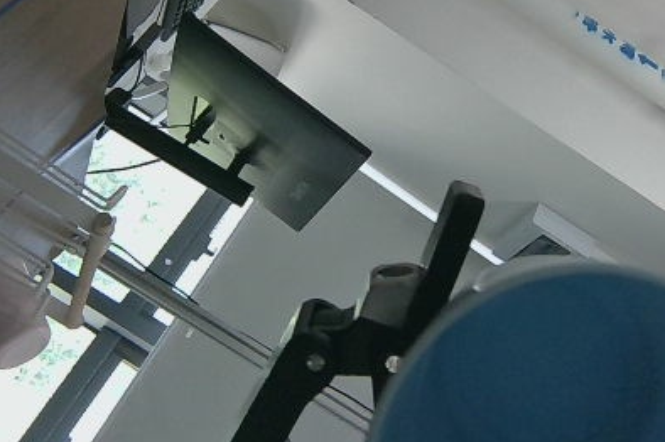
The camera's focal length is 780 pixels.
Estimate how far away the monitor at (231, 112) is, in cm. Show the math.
Physical span ≈ 31.3 cm
Endpoints: (171, 67), (335, 192)
Span in pixels = √((335 − 171)² + (192 − 67)²) = 206 px
Distance from the camera = focal length × physical span / span in pixels = 780 × 31.3 / 206 = 118.5 cm
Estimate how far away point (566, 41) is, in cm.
262.3
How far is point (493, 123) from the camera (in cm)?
255.0
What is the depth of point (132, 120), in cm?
124.3
